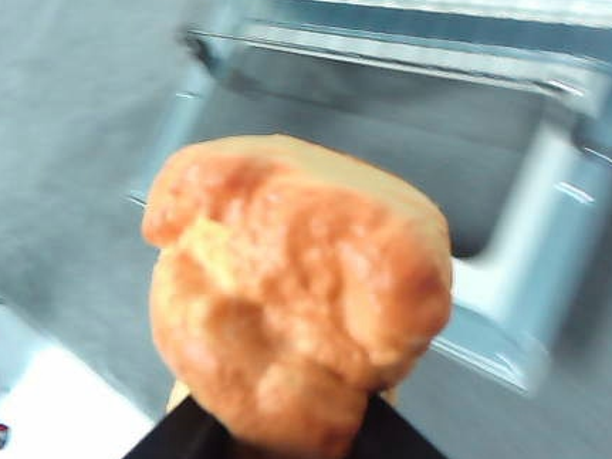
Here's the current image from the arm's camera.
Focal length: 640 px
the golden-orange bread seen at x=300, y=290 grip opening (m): 0.05
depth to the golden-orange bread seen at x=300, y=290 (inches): 4
